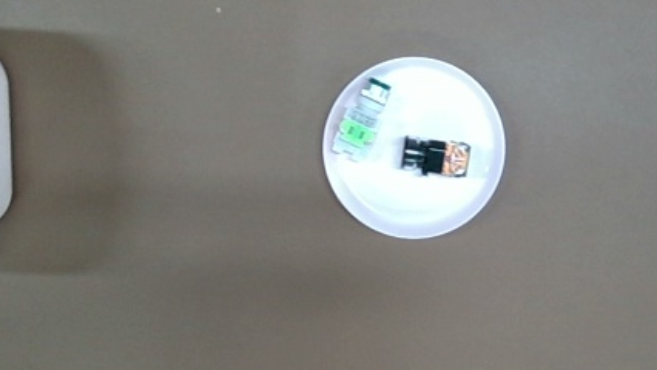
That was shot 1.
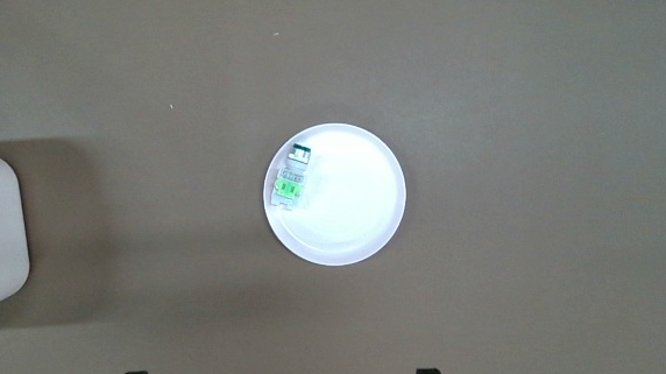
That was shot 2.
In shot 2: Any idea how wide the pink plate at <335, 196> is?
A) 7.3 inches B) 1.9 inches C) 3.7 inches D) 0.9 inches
A)
